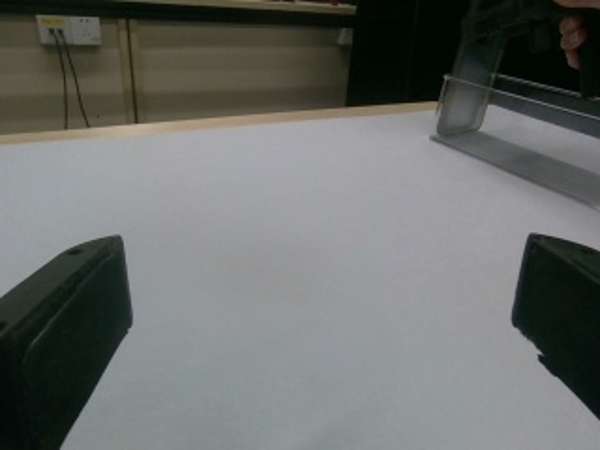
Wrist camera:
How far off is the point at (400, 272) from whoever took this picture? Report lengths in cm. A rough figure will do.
26 cm
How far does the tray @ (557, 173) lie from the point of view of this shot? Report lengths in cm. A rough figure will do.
44 cm
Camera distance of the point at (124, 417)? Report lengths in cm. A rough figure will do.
15 cm
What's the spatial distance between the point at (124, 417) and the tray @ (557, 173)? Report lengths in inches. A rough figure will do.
18 in
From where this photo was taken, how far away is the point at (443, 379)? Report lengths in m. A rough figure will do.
0.19 m
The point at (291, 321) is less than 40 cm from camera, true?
yes
